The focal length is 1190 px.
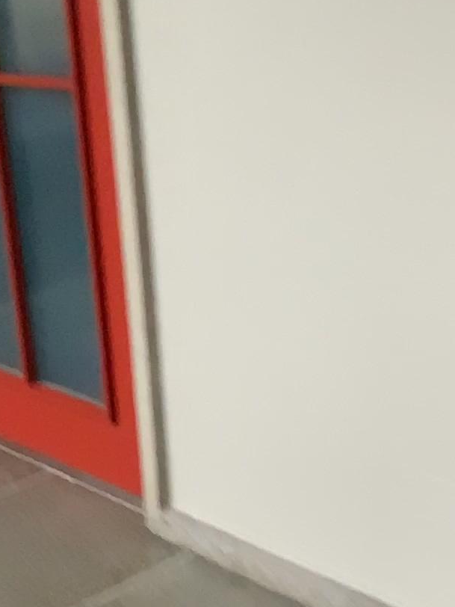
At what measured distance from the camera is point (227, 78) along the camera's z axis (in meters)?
2.53

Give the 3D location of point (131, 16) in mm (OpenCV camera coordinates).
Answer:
(-210, -637, 2695)

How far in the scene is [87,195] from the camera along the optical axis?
2975 mm

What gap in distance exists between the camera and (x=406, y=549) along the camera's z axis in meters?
2.45

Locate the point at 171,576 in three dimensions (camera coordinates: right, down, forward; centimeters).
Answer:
(-14, 66, 283)

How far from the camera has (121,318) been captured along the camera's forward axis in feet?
9.81

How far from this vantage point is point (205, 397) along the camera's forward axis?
2.84 m

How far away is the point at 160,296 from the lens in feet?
9.37

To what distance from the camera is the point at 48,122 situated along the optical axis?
10.2 feet

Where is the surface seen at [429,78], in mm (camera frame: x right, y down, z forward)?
(363, -404, 2139)

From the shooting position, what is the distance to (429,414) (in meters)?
2.32

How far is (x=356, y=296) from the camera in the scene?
239 centimetres
